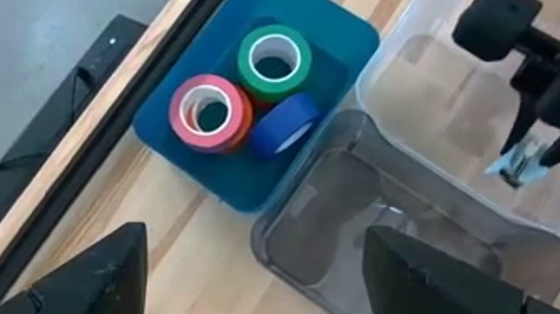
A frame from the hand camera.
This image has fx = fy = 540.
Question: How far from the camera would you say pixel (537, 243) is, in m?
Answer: 0.427 meters

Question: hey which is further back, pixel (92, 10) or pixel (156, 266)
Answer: pixel (92, 10)

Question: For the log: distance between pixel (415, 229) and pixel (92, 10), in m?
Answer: 1.236 meters

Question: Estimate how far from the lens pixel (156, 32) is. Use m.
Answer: 0.503 meters

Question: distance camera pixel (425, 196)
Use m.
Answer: 0.484 meters

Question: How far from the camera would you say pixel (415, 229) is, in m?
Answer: 0.480 meters

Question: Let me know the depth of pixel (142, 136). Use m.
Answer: 0.424 meters

